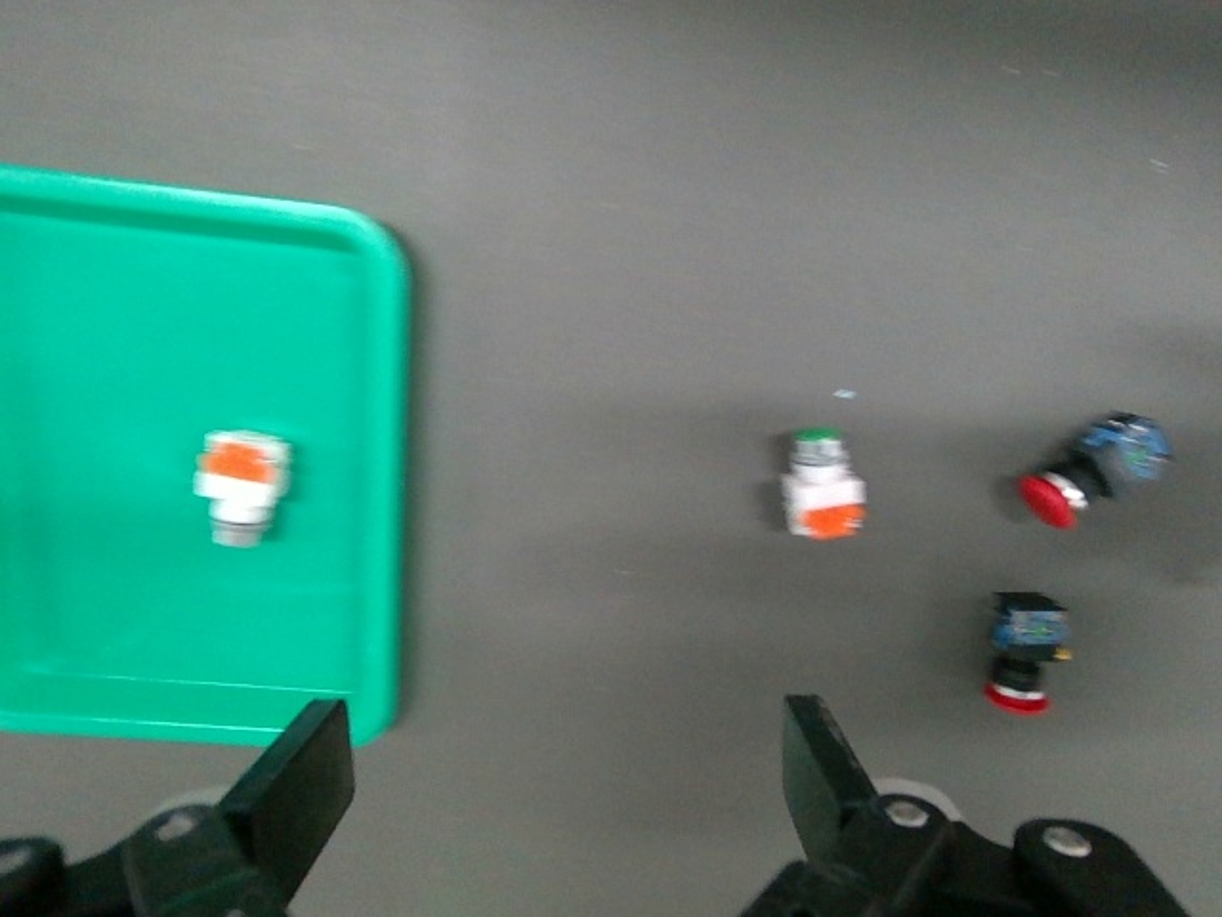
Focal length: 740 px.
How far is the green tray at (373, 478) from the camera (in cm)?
44.7
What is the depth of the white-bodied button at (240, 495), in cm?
43.9
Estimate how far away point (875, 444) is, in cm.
46.1
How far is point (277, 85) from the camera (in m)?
0.39
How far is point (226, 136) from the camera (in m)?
0.39
